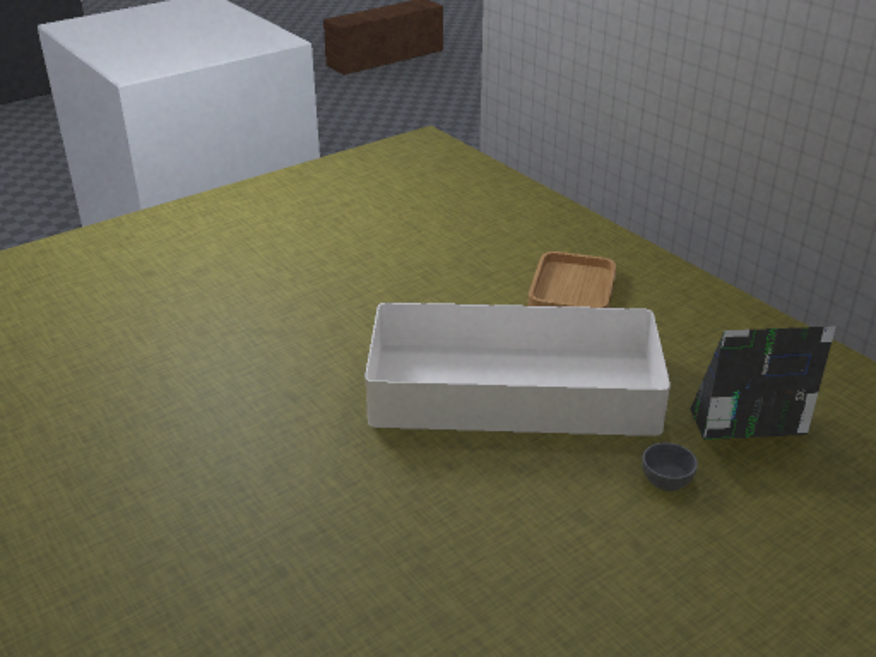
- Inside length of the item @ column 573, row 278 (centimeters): 12.2
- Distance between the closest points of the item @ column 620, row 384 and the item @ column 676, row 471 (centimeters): 3.9
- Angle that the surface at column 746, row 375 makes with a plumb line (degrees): 0
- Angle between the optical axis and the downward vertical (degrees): 56
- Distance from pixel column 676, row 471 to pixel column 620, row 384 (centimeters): 15.7
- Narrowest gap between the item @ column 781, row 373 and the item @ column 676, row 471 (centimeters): 5.2
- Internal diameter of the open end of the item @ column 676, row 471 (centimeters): 5.1
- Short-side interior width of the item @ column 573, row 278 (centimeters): 9.3
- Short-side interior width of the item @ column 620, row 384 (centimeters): 15.5
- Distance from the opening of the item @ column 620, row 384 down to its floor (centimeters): 6.2
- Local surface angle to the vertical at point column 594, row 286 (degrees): 90
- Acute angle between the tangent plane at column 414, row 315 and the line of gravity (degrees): 0
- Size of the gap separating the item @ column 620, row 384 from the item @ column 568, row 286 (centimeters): 6.8
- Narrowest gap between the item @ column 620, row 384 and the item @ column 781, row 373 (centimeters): 3.6
